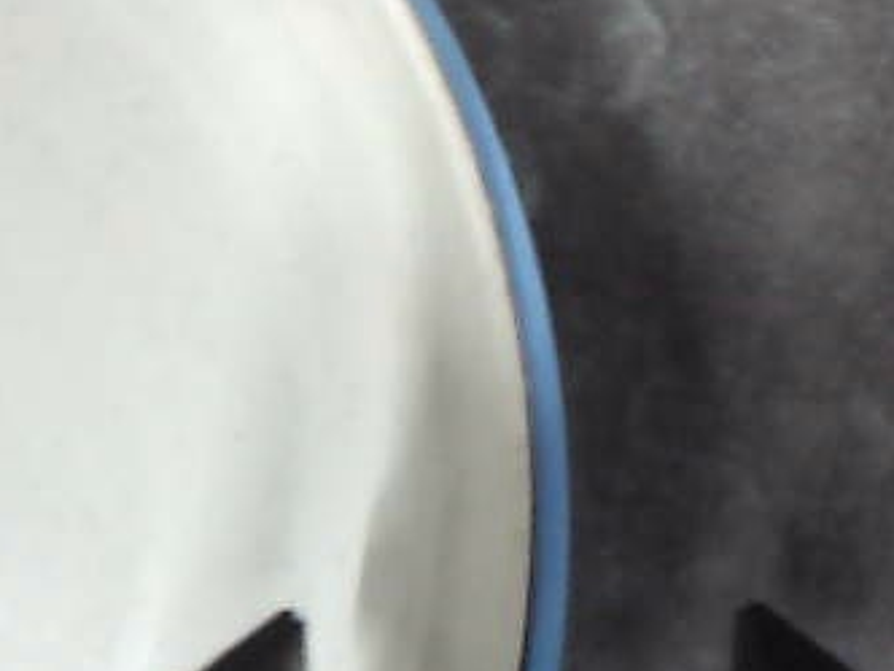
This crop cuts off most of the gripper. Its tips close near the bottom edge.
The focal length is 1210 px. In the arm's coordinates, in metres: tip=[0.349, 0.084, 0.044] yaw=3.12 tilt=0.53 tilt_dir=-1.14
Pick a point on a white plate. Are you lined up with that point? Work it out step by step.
White plate: at (76, 308)
Going straight down, the gripper lands at: (523, 649)
Gap right in the picture ≈ -0.057 m
Gap up in the picture ≈ 0.037 m
Picture right, in the arm's axes = (cos(yaw), sin(yaw)) = (cos(3.12), sin(3.12)) = (-1.000, 0.022)
Picture up, in the arm's axes = (-sin(yaw), cos(yaw)) = (-0.022, -1.000)
Move = gap right * picture right + gap up * picture up = -0.057 * (-1.000, 0.022) + 0.037 * (-0.022, -1.000) = (0.056, -0.038) m
New position = tip + move = (0.349, 0.084) + (0.056, -0.038) = (0.405, 0.046) m
Length of the move = sqrt(0.056^2 + (-0.038)^2) = 0.068 m
Lined up (within 0.02 m)? 0.068 >= 0.02, so no
